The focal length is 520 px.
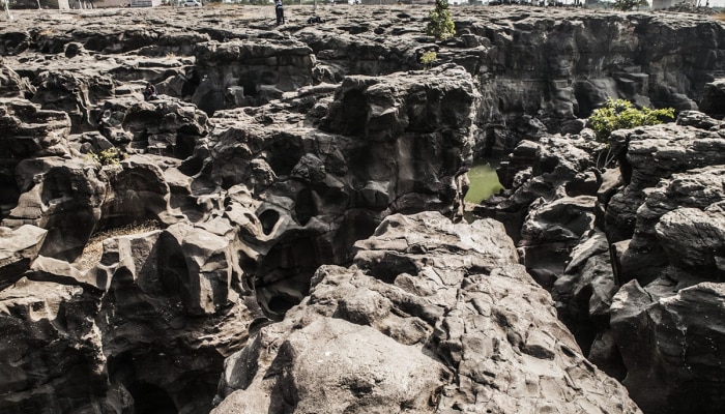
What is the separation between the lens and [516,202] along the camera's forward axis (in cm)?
2636

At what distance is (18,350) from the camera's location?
12.3m

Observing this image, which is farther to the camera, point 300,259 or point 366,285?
point 300,259

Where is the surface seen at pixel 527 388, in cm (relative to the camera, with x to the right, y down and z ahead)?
(249, 274, 778)

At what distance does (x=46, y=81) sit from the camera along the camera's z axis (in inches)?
986

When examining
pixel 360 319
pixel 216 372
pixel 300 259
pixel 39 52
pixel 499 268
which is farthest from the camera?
pixel 39 52

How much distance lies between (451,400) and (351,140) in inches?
571

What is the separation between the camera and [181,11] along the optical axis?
61750mm

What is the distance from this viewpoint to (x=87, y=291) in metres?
13.2

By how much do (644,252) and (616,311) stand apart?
2537 mm

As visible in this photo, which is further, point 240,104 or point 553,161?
point 240,104

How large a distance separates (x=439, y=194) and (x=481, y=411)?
607 inches

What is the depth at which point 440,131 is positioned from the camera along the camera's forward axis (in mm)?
22031

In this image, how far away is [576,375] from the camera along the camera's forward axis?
8.55m

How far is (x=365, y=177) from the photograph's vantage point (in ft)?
69.7

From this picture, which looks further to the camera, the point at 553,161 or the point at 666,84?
the point at 666,84

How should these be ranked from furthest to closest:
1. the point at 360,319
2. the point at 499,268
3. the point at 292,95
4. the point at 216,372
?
the point at 292,95, the point at 216,372, the point at 499,268, the point at 360,319

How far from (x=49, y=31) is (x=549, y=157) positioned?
44.4m

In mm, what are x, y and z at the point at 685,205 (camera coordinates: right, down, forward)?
(8039, -39, 12844)

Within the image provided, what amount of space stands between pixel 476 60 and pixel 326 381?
3648 cm

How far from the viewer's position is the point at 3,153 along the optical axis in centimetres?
1720

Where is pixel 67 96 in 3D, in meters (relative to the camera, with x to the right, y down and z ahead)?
(-14.27, -5.34, 24.97)

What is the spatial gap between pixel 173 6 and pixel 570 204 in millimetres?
64528
